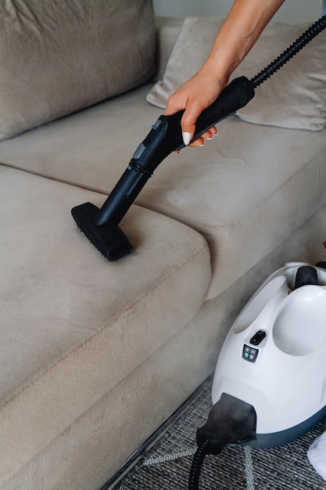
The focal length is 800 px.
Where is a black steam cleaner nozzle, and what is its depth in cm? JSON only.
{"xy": [146, 166], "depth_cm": 129.7}
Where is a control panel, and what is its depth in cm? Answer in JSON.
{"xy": [251, 350], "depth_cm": 129.8}
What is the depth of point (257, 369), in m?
1.289
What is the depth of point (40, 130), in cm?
181.6
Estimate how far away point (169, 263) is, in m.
1.269
